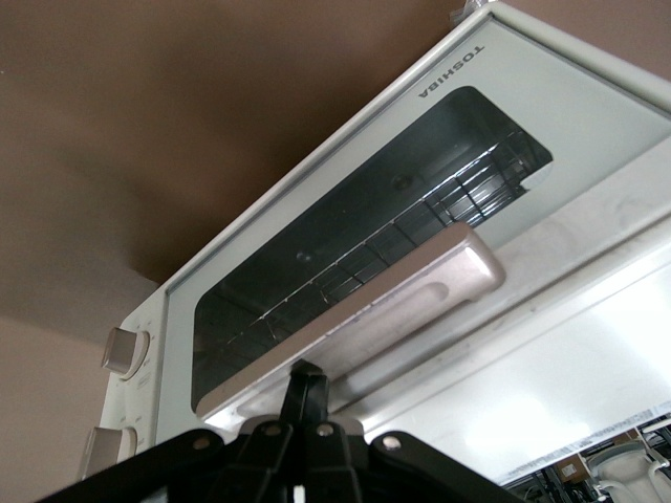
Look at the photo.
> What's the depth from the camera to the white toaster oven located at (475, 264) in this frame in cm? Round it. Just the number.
13
